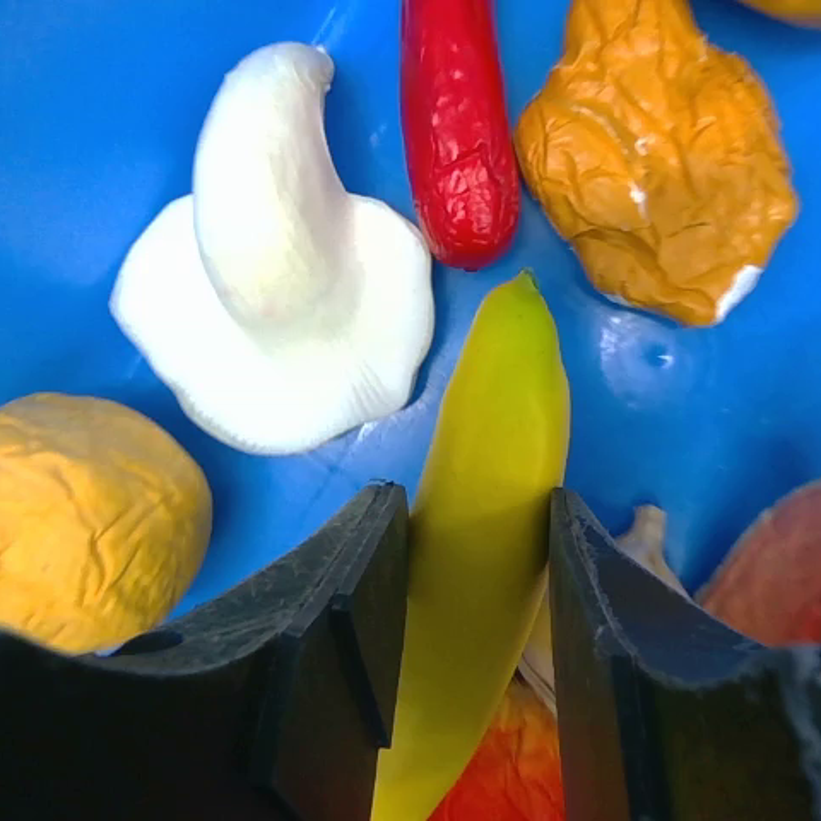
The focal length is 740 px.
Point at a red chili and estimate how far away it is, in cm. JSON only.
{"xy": [452, 89], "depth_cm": 16.9}
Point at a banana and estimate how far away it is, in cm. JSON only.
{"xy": [503, 423], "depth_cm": 14.0}
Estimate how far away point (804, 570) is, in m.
0.151
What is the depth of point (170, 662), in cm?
6.2
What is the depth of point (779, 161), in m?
0.173
